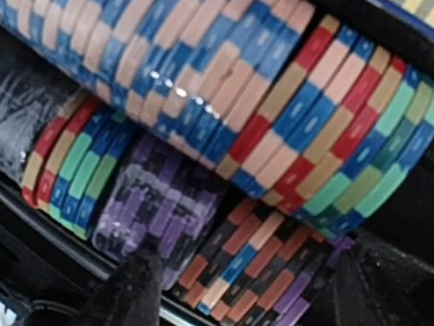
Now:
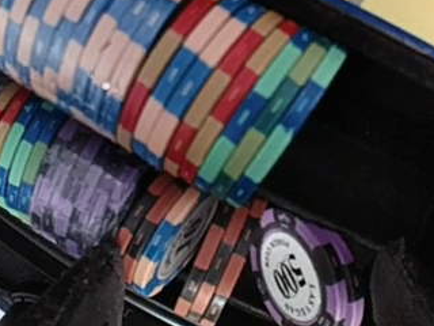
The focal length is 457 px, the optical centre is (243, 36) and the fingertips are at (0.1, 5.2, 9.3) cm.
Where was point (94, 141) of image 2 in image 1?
[171, 162]
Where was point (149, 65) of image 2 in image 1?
[272, 98]
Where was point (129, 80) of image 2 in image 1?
[249, 112]
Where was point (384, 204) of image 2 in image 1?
out of view
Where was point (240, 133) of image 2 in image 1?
[358, 170]
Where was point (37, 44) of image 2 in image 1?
[143, 66]
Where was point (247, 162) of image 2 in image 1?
[360, 197]
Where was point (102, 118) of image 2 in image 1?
[208, 148]
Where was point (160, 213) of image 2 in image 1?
[239, 244]
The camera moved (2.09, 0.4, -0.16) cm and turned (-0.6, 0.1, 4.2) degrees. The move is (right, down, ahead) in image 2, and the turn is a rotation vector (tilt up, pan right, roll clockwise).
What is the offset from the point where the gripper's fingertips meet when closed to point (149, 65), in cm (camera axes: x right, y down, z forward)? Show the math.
In image 1: (272, 98)
Lens distortion: small
With the camera's turn undone = (272, 98) rotated by (0.6, -0.1, -4.2) degrees = (275, 91)
Parallax in x = 275 - 149 = 126 px
Pixels from centre = 275 - 243 = 32 px
Depth = (focal length * move right - pixels from centre * move ahead) / parallax = (457 * 2.09 - 32 * (-0.16)) / 126 = (955.13 - (-5.12)) / 126 = 960.25 / 126 = 7.6 cm
Right of the camera = (x - centre x) * depth / focal length = (149 - 243) * 7.6 / 457 = -1.6 cm
Down from the camera = (y - centre y) * depth / focal length = (65 - 36) * 7.6 / 457 = 0.5 cm
Offset = (right, down, depth) - fingertips = (-1.6, 0.5, 7.6) - (0.1, 5.2, 9.3) = (-1.7, -4.7, -1.7) cm
Between the fingers? no
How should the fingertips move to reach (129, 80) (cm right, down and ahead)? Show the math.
In image 1: (249, 112)
Lens distortion: small
With the camera's turn undone = (249, 112) rotated by (0.6, -0.1, -4.2) degrees = (254, 106)
Parallax in x = 254 - 129 = 125 px
Pixels from centre = 254 - 243 = 11 px
Depth = (focal length * move right - pixels from centre * move ahead) / parallax = (457 * 2.09 - 11 * (-0.16)) / 125 = (955.13 - (-1.76)) / 125 = 956.89 / 125 = 7.7 cm
Right of the camera = (x - centre x) * depth / focal length = (129 - 243) * 7.7 / 457 = -1.9 cm
Down from the camera = (y - centre y) * depth / focal length = (80 - 36) * 7.7 / 457 = 0.7 cm
Offset = (right, down, depth) - fingertips = (-1.9, 0.7, 7.7) - (0.1, 5.2, 9.3) = (-2.0, -4.5, -1.6) cm
Between the fingers? no
